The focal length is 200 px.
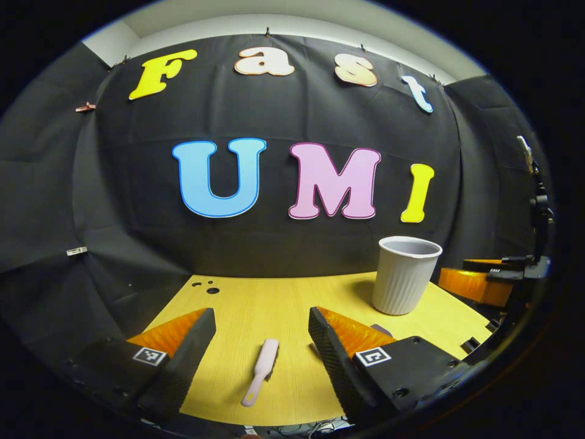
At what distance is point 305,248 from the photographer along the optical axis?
0.758m

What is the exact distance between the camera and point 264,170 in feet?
2.142

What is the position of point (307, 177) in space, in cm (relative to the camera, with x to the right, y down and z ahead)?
(5.6, -17.0, 67.7)

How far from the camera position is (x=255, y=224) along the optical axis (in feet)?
2.297

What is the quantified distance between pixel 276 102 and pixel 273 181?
33.4cm

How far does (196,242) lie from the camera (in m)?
0.680

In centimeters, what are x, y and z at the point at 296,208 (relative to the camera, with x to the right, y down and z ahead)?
(1.5, -4.6, 69.9)

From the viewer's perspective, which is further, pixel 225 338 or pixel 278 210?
pixel 278 210

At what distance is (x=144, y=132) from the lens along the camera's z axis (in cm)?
51.5

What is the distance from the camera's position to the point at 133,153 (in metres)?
0.527

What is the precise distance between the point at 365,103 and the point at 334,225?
59.6 centimetres

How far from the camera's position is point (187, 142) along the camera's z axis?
564 mm

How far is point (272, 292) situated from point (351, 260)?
37.2cm

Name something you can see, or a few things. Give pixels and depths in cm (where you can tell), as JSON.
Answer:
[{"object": "bench", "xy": [289, 299], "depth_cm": 62.9}, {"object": "small broom", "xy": [261, 371]}]

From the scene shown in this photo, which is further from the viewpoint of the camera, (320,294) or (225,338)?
(320,294)

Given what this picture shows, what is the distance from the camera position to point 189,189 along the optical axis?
0.609 m

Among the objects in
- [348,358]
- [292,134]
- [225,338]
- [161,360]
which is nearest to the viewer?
[161,360]

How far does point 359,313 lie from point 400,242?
0.314 metres
